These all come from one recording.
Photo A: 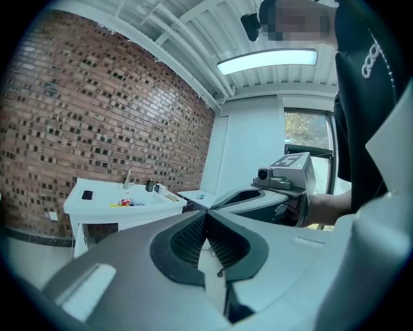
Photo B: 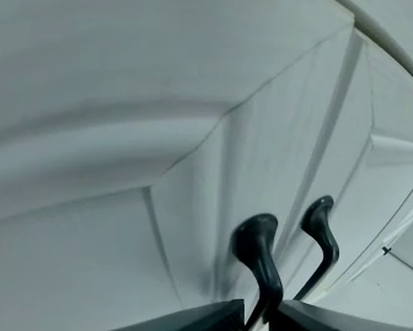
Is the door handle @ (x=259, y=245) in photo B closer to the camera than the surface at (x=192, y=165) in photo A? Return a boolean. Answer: true
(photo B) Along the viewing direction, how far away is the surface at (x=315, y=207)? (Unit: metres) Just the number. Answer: 0.10
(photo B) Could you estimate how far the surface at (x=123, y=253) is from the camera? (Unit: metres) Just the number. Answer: 0.08
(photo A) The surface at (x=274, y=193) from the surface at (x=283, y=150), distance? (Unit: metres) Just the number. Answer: 1.59
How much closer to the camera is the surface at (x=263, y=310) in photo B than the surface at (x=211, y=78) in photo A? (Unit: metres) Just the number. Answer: 1.26
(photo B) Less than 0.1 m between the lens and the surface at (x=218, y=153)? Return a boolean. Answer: true
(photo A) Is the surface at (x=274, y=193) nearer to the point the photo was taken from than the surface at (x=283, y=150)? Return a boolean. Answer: true
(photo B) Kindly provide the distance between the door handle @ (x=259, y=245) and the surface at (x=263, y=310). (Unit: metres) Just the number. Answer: 0.04
